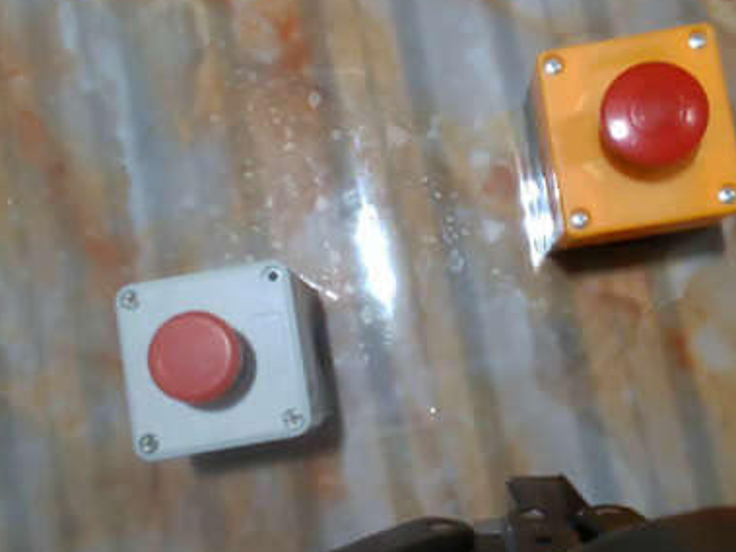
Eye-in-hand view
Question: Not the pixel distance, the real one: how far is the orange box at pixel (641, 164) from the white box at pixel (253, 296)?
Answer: 159 mm

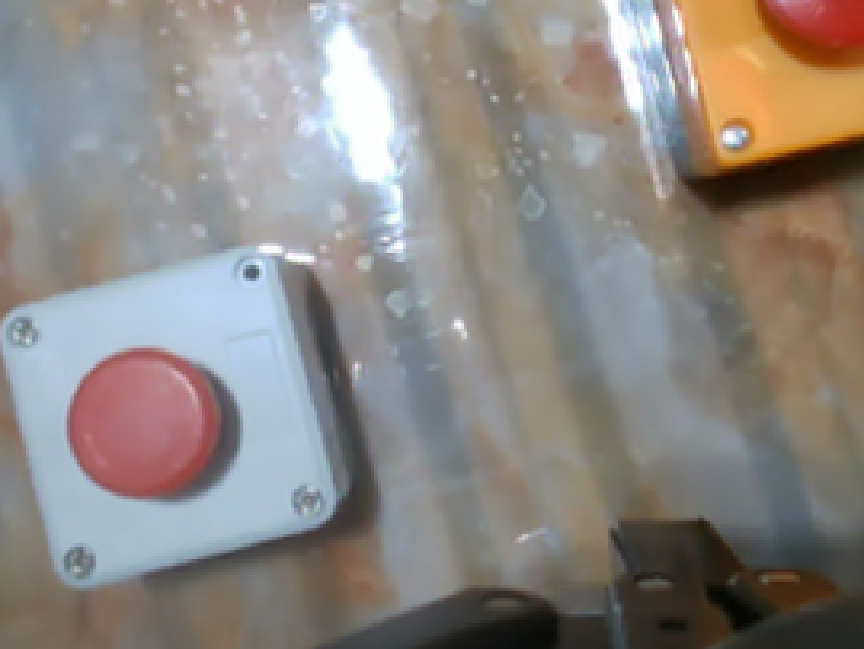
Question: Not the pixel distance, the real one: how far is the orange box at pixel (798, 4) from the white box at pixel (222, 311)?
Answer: 157 mm

